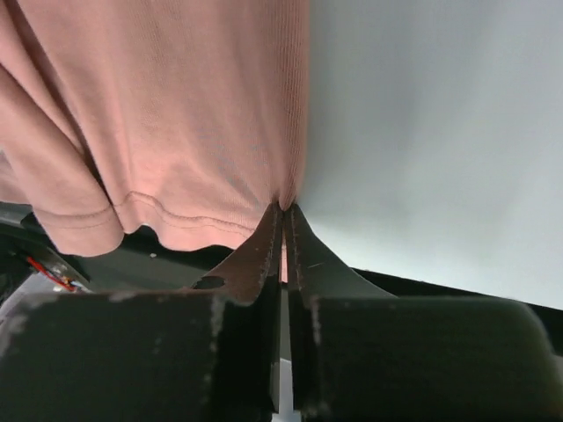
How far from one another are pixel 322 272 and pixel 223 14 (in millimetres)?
99

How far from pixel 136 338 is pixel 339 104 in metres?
0.10

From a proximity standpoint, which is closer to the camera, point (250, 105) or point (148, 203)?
point (250, 105)

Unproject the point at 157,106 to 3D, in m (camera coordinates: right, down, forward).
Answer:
(-0.065, -0.048, 0.168)

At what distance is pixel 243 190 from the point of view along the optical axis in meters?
0.17

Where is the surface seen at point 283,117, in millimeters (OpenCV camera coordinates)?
(0, -35, 139)

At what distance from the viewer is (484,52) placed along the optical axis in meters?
0.09

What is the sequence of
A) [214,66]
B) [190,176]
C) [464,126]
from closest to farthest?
[464,126]
[214,66]
[190,176]

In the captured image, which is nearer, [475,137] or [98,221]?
[475,137]

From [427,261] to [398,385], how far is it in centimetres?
13.4

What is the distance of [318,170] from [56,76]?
14.3 centimetres

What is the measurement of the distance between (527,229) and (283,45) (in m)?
0.11

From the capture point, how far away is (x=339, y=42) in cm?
10.3

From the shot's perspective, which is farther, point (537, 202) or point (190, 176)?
point (190, 176)

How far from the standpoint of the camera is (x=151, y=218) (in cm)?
21.8

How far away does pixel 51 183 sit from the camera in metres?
0.20

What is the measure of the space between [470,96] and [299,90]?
5.9 cm

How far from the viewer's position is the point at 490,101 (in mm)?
97

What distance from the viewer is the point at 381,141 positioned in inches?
4.70

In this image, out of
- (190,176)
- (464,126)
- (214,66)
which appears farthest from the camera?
(190,176)

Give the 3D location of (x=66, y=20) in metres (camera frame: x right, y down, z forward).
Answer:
(-0.097, -0.080, 0.146)

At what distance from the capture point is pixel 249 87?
5.48 inches

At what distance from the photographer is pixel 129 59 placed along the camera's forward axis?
15.5cm
